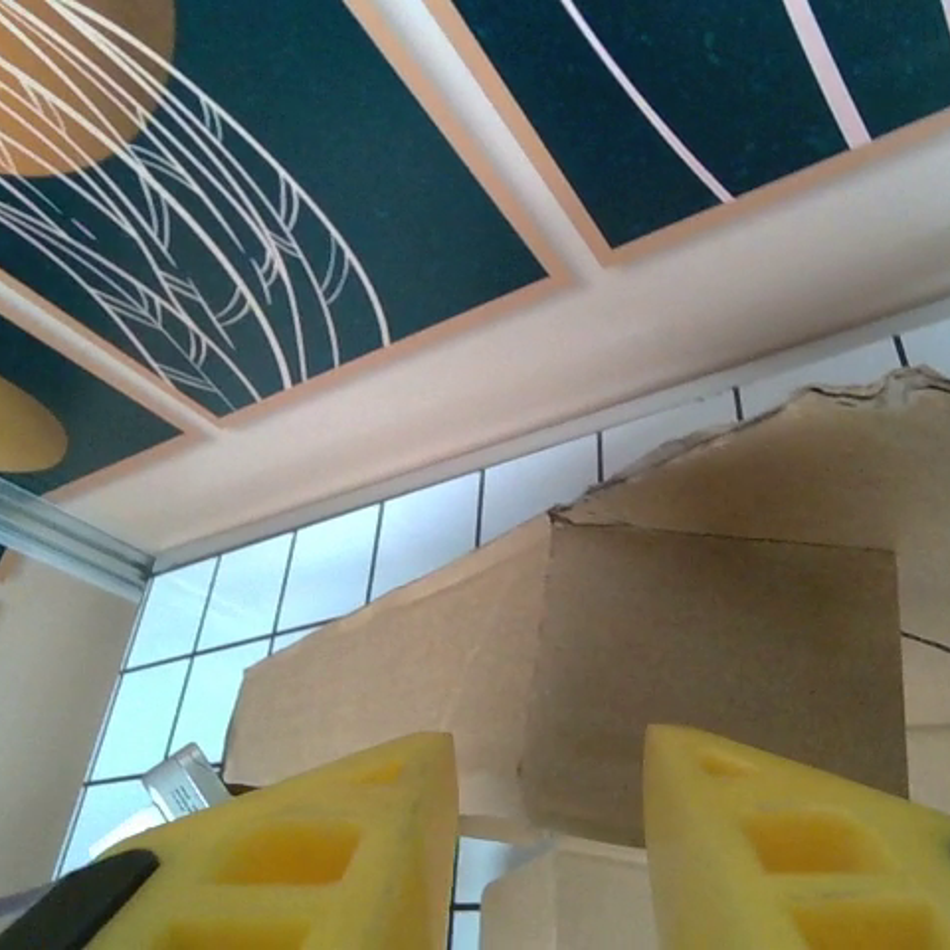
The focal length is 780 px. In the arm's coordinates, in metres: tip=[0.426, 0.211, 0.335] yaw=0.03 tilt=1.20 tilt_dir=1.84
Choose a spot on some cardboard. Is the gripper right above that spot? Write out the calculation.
Cardboard: pixel (578, 632)
Spot straight below the gripper: (630, 815)
Offset right in the picture ~ -0.003 m
Offset up in the picture ~ 0.026 m
Picture right, in the arm's axes = (cos(yaw), sin(yaw)) = (cos(0.03), sin(0.03)) = (1.000, 0.030)
Picture up, in the arm's axes = (-sin(yaw), cos(yaw)) = (-0.030, 1.000)
Move = offset right * picture right + offset up * picture up = -0.003 * (1.000, 0.030) + 0.026 * (-0.030, 1.000) = (-0.004, 0.026) m
Goal = tip + move = (0.426, 0.211) + (-0.004, 0.026) = (0.422, 0.237) m
Length of the move = sqrt((-0.004)**2 + 0.026**2) = 0.026 m
Lined up (within 0.02 m)? 0.026 >= 0.02, so no
